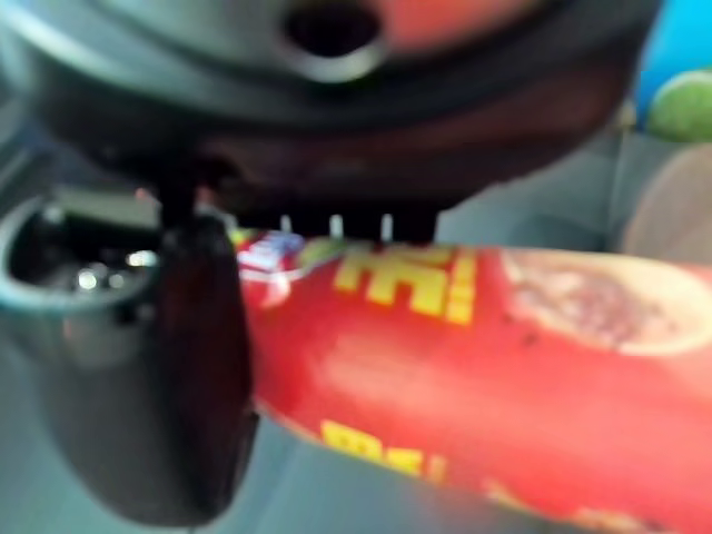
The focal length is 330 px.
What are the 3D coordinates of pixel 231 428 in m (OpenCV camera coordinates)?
(-0.028, 0.034, 0.075)

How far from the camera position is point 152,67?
0.136 feet

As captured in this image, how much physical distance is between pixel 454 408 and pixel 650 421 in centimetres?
3.6

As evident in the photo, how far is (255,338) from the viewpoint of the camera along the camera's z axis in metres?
0.079

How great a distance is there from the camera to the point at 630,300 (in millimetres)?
75

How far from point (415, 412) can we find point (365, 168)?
0.052m

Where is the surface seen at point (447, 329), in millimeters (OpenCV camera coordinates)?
(21, 12, 75)

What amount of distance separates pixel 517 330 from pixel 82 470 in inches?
3.72

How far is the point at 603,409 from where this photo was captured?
0.066 metres

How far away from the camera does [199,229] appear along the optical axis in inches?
2.37

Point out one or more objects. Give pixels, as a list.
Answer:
- red tube (468, 366)

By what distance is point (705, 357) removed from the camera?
0.067 meters

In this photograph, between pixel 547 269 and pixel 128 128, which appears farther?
pixel 547 269

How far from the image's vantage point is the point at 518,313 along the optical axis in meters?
0.076

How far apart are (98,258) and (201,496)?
0.181 ft

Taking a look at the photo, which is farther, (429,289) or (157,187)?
(429,289)

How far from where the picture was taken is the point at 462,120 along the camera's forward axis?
0.049m
